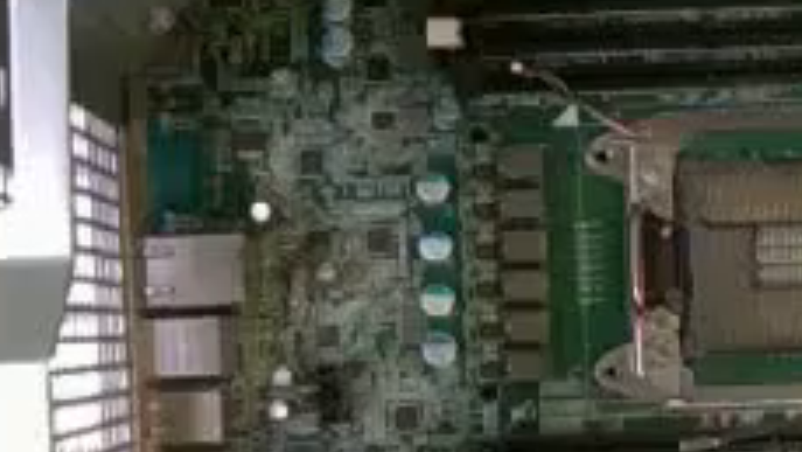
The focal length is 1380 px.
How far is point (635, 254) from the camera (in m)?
0.350
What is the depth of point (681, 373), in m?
0.354
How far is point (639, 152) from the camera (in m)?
0.351
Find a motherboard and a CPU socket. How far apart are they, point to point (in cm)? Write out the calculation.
Motherboard: pixel (747, 345), depth ≈ 35.3 cm
CPU socket: pixel (800, 240), depth ≈ 35.3 cm
Difference in the image plane ≈ 3.0 cm
Depth difference = 35.3 − 35.3 = 0.0 cm
Straight-line distance = √(difference in the image plane² + depth difference²) = √(3.0² + 0.0²) = 3.0 cm
